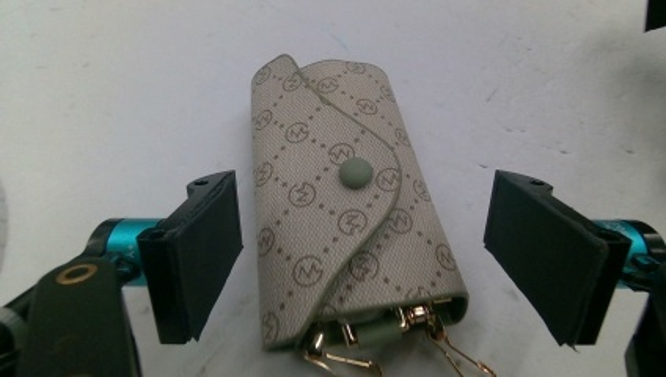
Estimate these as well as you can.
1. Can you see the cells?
no
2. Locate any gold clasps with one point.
(x=418, y=316)
